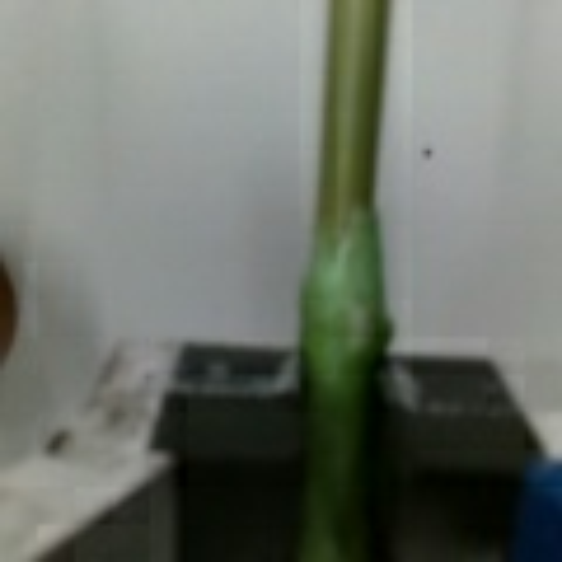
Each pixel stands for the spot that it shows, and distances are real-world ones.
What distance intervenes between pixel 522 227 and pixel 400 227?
0.150 ft

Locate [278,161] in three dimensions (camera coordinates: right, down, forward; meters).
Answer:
(-0.009, -0.053, 0.267)

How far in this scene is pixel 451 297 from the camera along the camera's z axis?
0.914 feet

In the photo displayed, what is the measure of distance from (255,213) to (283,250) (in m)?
0.018

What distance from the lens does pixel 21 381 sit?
29.7 cm

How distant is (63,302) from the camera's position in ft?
0.938

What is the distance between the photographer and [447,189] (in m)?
0.267

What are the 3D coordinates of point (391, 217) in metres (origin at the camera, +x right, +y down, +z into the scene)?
(0.033, -0.033, 0.271)

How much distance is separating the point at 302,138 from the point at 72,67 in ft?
0.283

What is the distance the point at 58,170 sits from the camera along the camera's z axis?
0.271 m

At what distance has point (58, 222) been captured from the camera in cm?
27.7

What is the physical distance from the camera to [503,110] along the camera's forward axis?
0.846 ft

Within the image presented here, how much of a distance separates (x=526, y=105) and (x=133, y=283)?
163mm

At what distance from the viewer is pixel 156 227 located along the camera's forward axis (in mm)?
276

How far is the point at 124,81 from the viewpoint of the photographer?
0.855ft

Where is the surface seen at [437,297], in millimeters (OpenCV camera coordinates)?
(53, -2, 279)

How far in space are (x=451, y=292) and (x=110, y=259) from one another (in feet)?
0.443

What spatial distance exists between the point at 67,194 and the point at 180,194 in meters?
0.043
